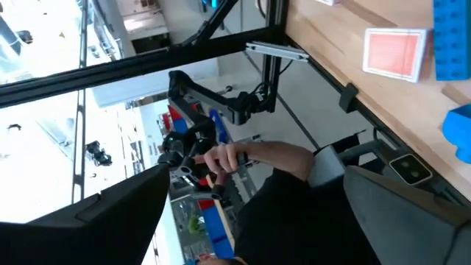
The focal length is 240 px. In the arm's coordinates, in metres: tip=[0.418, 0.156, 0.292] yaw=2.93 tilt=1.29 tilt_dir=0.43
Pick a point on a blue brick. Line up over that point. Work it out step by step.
Blue brick: pixel (452, 18)
Where the gripper would land: right of the picture
Error right in the picture: about -0.119 m
Error up in the picture: about -0.046 m
Picture right, in the arm's axes = (cos(yaw), sin(yaw)) = (cos(2.93), sin(2.93)) = (-0.978, 0.210)
Picture up, in the arm's axes = (-sin(yaw), cos(yaw)) = (-0.210, -0.978)
Move = error right * picture right + error up * picture up = -0.119 * (-0.978, 0.210) + (-0.046) * (-0.210, -0.978) = (0.126, 0.020) m
Goal = tip + move = (0.418, 0.156) + (0.126, 0.020) = (0.544, 0.176) m
Length of the move = sqrt(0.126^2 + 0.020^2) = 0.128 m
Already lined up (within 0.02 m)? 0.128 >= 0.02, so no
